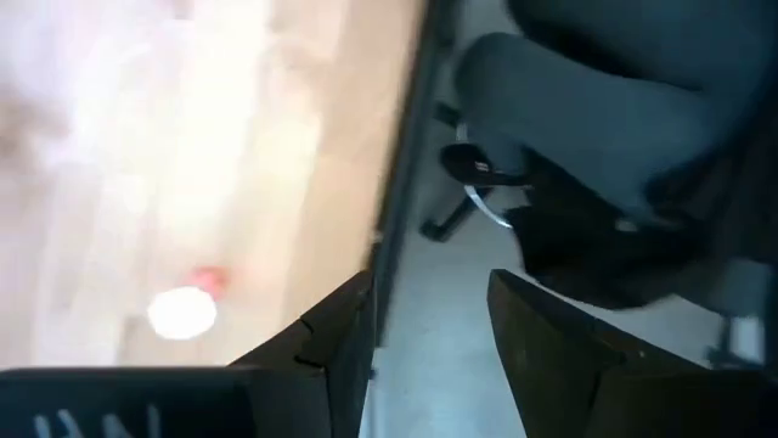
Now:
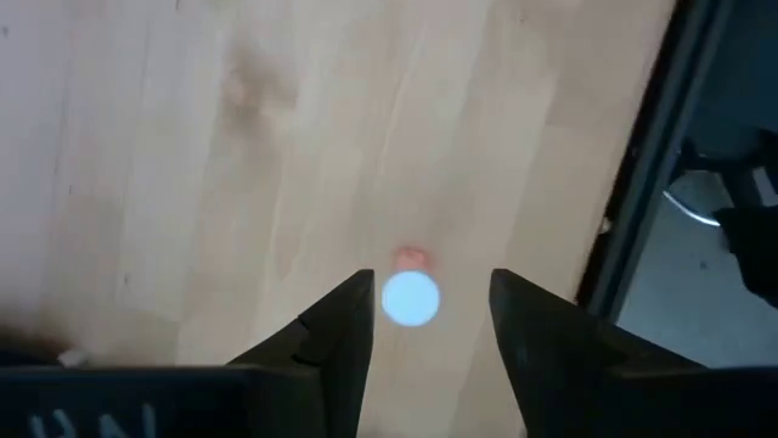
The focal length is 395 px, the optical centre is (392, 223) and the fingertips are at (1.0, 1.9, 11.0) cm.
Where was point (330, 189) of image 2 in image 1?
[109, 216]
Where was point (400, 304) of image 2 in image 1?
[170, 321]
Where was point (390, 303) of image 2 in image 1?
[158, 320]
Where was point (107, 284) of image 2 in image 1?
out of view
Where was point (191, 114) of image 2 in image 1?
out of view
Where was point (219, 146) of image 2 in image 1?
out of view
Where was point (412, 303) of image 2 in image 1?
[185, 319]
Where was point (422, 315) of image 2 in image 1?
[195, 329]
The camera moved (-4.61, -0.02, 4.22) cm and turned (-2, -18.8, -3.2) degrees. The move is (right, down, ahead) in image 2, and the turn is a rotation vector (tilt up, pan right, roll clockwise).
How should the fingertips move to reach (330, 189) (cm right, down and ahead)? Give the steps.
Match in image 1: (109, 216)
Lens distortion: small
Corrected for the turn = (109, 216) rotated by (2, 18.8, 3.2) degrees = (273, 194)
Parallax in x = 273 − 330 = -57 px
Pixels from centre = 273 − 392 = -119 px
Depth = (focal length × move right − pixels from centre × move ahead) ÷ parallax = (395 × (-4.61) − (-119) × 4.22) ÷ (-57) = (-1820.95 − (-502.18)) ÷ (-57) = -1318.77 ÷ (-57) = 23.1 cm
Right of the camera = (x − centre x) × depth ÷ focal length = (330 − 392) × 23.1 ÷ 395 = -3.6 cm
Down from the camera = (y − centre y) × depth ÷ focal length = (189 − 223) × 23.1 ÷ 395 = -2.0 cm
From the fingertips = (right, down, depth) − fingertips = (-3.6, -2.0, 23.1) − (1.0, 1.9, 11.0) = (-4.6, -3.9, 12.1) cm
Is that point where the fingertips would close? no
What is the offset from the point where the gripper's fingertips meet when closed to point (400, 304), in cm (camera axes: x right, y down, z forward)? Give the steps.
Match in image 1: (170, 321)
Lens distortion: small
Corrected for the turn = (170, 321) rotated by (2, 18.8, 3.2) degrees = (315, 288)
Parallax in x = 315 − 400 = -85 px
Pixels from centre = 315 − 392 = -77 px
Depth = (focal length × move right − pixels from centre × move ahead) ÷ parallax = (395 × (-4.61) − (-77) × 4.22) ÷ (-85) = (-1820.95 − (-324.94)) ÷ (-85) = -1496.01 ÷ (-85) = 17.6 cm
Right of the camera = (x − centre x) × depth ÷ focal length = (400 − 392) × 17.6 ÷ 395 = 0.4 cm
Down from the camera = (y − centre y) × depth ÷ focal length = (304 − 223) × 17.6 ÷ 395 = 3.6 cm
From the fingertips = (right, down, depth) − fingertips = (0.4, 3.6, 17.6) − (1.0, 1.9, 11.0) = (-0.6, 1.7, 6.6) cm
Is that point where the fingertips would close? no
